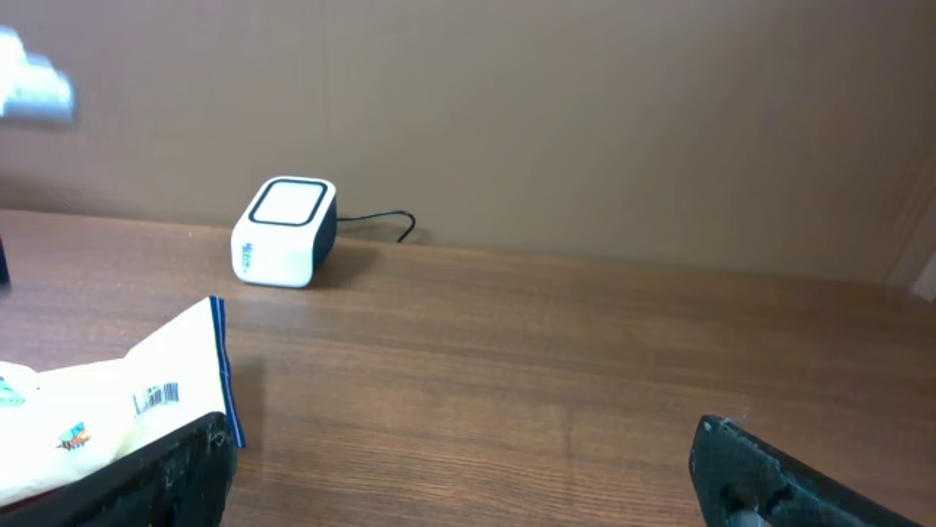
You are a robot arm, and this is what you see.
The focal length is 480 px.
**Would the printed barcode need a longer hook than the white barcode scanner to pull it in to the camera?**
no

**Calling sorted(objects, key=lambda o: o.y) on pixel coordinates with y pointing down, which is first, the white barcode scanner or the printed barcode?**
the white barcode scanner

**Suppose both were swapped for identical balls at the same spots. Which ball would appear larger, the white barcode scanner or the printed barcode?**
the printed barcode

